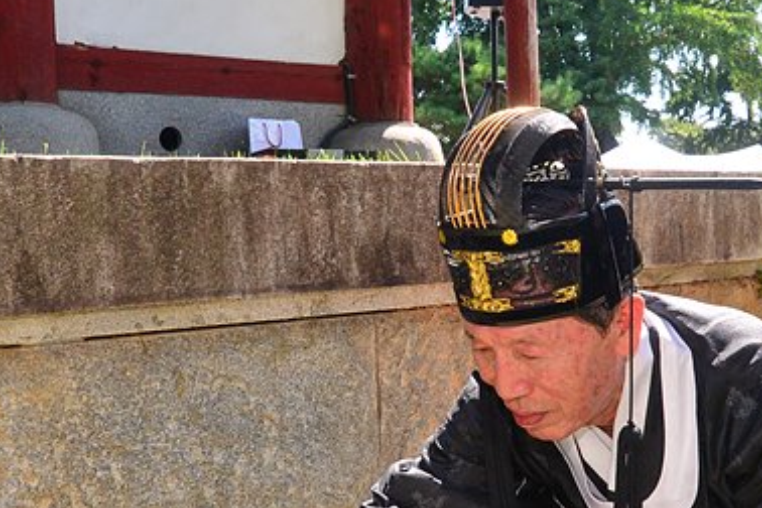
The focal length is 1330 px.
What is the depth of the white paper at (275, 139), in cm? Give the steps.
Endpoints: (246, 136), (302, 136)
True span ≈ 34.7 cm
Apparent span = 302 − 246 = 56 px
Distance from the camera = focal length × true span ÷ apparent span = 1330 × 34.7 ÷ 56 = 824.1 cm
